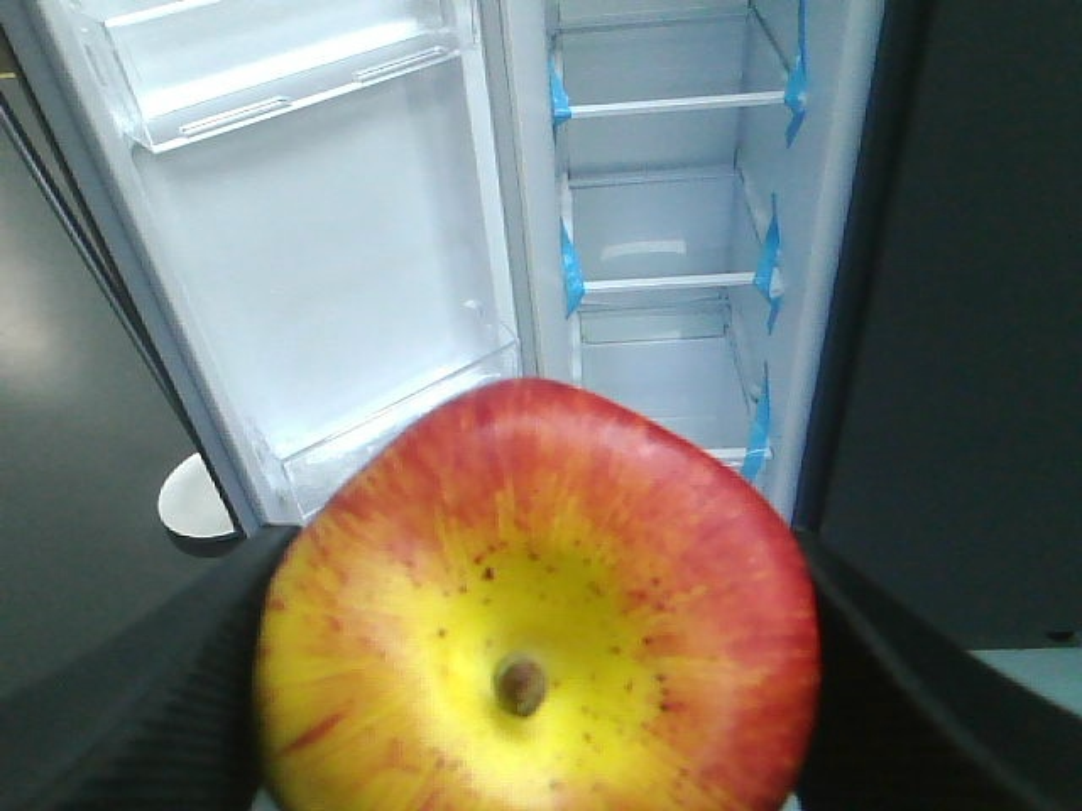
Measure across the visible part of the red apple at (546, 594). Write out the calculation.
Physical span ≈ 6.2 cm
Opposite edges: (267, 594), (814, 594)
Span in pixels = 814 - 267 = 547 px
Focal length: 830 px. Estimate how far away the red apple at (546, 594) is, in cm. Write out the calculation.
Distance from the camera = focal length · physical span / span in pixels = 830 · 6.2 / 547 = 9.4 cm
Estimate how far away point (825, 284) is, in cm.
102.6
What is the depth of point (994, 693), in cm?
7.8
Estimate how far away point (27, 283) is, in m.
2.593
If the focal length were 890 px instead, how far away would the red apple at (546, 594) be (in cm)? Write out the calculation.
Distance from the camera = focal length · physical span / span in pixels = 890 · 6.2 / 547 = 10.1 cm
